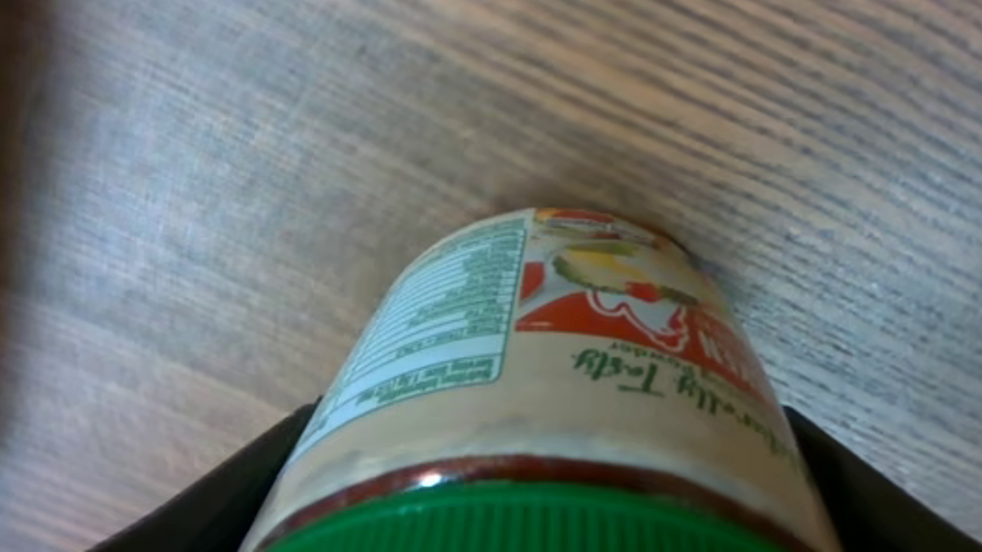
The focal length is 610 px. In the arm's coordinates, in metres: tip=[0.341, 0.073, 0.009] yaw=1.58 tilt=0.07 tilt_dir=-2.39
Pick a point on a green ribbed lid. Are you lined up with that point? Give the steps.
Green ribbed lid: pixel (489, 515)
Where the gripper would land: (554, 348)
Offset right in the image ≈ -0.003 m
Offset up in the image ≈ 0.025 m (measured parallel to the ground, though from here the point appears below the landing spot)
Image right, in the arm's axes = (cos(yaw), sin(yaw)) = (cos(1.58), sin(1.58)) = (-0.009, 1.000)
Image up, in the arm's axes = (-sin(yaw), cos(yaw)) = (-1.000, -0.009)
Move = offset right × image right + offset up × image up = -0.003 × (-0.009, 1.000) + 0.025 × (-1.000, -0.009) = (-0.025, -0.003) m
Goal = tip + move = (0.341, 0.073) + (-0.025, -0.003) = (0.316, 0.070) m
Length of the move = √((-0.025)² + (-0.003)²) = 0.025 m
Lined up (within 0.02 m)? 0.025 ≥ 0.02, so no
